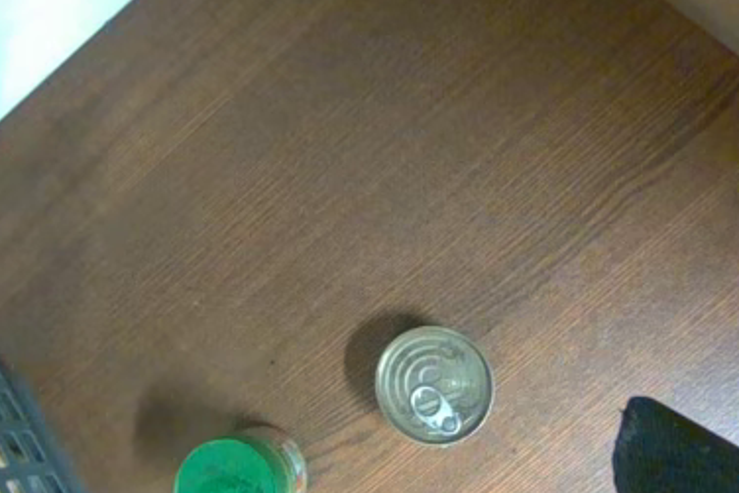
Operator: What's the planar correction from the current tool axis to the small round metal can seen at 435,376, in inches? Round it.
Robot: 4 in right and 8 in down
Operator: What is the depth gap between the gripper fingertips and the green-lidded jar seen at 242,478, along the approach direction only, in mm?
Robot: 204 mm
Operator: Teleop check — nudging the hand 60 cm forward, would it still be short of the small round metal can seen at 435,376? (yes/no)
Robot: no
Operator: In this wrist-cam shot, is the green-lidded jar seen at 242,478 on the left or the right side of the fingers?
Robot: left
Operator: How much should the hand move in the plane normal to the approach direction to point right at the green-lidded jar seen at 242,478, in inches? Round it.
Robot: 1 in left and 9 in down
